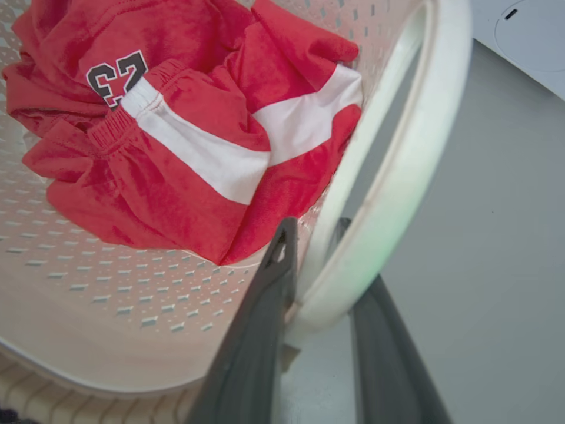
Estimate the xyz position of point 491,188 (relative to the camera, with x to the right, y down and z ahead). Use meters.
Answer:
(0.289, -0.033, 0.370)

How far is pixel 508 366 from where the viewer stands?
360mm

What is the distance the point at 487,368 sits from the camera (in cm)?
36.0

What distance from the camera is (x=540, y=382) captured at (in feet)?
1.173

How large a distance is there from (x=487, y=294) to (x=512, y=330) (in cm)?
6.3

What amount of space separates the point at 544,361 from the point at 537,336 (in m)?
0.039

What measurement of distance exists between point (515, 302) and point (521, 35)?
358mm

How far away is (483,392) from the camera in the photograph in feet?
1.175

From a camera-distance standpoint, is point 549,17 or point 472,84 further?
point 472,84

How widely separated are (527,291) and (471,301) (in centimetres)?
8.5

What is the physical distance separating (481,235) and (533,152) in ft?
0.476

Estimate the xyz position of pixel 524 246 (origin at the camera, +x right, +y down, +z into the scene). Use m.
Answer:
(0.337, 0.048, 0.366)

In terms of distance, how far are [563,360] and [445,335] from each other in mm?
187

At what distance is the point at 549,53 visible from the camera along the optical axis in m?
0.328

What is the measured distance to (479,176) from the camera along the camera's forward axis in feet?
1.218

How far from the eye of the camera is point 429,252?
36.9 centimetres

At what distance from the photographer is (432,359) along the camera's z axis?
362 millimetres

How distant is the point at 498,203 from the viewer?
0.370 meters

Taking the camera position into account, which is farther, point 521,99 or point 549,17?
point 521,99

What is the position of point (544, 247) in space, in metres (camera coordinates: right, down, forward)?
(0.368, 0.051, 0.365)
